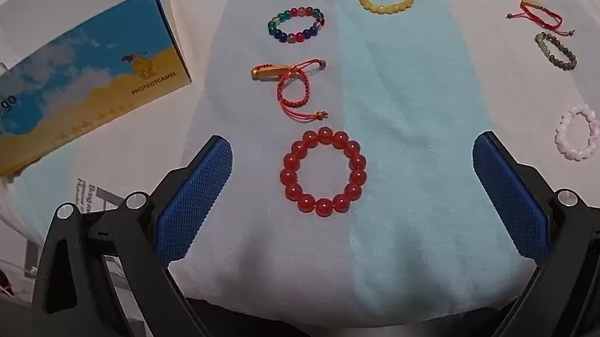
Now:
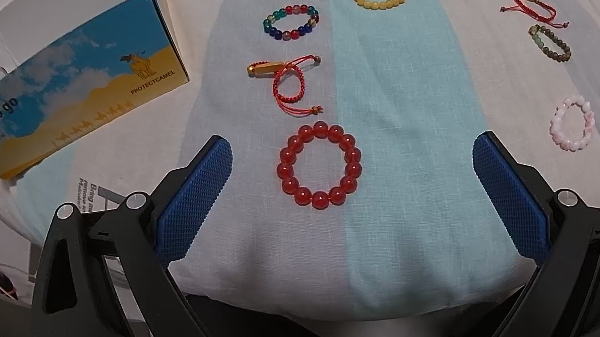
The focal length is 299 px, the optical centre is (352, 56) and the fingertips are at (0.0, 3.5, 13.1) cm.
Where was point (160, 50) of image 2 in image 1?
[163, 50]
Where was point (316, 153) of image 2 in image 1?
[320, 159]
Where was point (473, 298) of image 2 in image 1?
[476, 306]
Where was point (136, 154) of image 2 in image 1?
[137, 156]
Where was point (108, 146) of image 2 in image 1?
[108, 147]
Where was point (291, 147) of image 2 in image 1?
[295, 153]
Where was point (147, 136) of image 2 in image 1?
[148, 138]
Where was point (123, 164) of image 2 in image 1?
[123, 165]
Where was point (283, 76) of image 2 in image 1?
[288, 80]
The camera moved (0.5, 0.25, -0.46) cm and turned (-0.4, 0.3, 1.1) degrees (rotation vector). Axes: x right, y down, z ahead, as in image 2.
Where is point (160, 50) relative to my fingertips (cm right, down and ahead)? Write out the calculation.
In image 1: (163, 50)
Lens distortion: too large to triangulate
Depth by eye ≈ 24.1 cm
Right of the camera ≈ -18.2 cm
Down from the camera ≈ -0.6 cm
Offset = (right, down, depth) - fingertips = (-18.2, -0.6, 24.1) - (0.0, 3.5, 13.1) = (-18.2, -4.1, 11.0) cm
Is that point where the fingertips would close? no
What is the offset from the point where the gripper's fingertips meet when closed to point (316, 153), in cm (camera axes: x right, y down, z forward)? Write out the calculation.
In image 1: (320, 159)
Lens distortion: small
Without the rotation = (320, 159) rotated by (0.4, -0.3, -1.1) degrees = (320, 157)
Disparity in x = 320 - 316 = 4 px, too small to triangulate
Depth by eye ≈ 24.0 cm
Right of the camera ≈ -3.0 cm
Down from the camera ≈ 8.1 cm
Offset = (right, down, depth) - fingertips = (-3.0, 8.1, 24.0) - (0.0, 3.5, 13.1) = (-3.0, 4.6, 10.9) cm
Is that point where the fingertips would close? no
